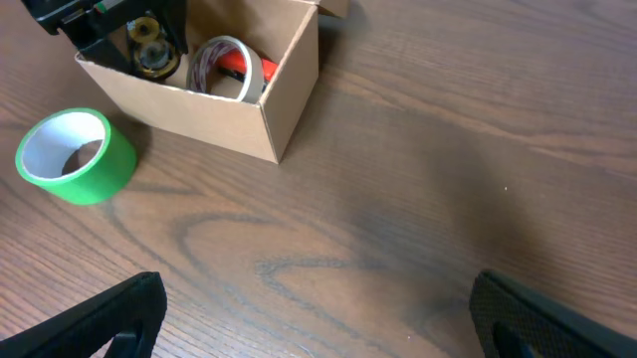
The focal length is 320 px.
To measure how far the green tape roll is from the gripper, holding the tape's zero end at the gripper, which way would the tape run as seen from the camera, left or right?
left
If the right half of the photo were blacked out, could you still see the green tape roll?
yes
